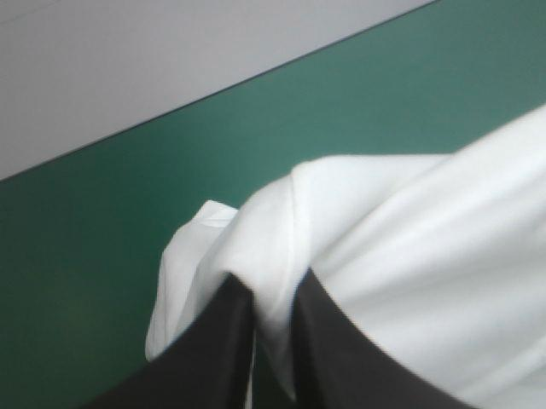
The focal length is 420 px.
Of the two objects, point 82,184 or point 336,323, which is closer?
point 336,323

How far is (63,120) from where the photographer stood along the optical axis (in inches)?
12.51

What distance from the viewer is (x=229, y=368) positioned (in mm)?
69

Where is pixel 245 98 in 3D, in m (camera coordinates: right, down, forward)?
(-0.017, -0.061, 0.302)

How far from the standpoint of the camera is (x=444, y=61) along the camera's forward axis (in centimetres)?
29.1

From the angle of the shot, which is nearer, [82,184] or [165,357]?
[165,357]

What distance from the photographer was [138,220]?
264mm

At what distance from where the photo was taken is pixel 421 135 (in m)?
0.27

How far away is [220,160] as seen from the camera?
27.8cm

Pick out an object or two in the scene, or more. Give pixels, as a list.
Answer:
- T-shirt (402, 248)

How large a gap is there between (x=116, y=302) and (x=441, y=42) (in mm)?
273

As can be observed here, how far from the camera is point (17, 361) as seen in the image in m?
0.23

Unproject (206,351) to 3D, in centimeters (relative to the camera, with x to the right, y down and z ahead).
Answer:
(-1.1, 3.0, 7.5)

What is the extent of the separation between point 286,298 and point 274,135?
188 millimetres

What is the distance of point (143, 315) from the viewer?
23.3cm

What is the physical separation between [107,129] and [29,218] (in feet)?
0.26

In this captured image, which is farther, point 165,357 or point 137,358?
point 137,358

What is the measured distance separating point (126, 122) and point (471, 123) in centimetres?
23.4
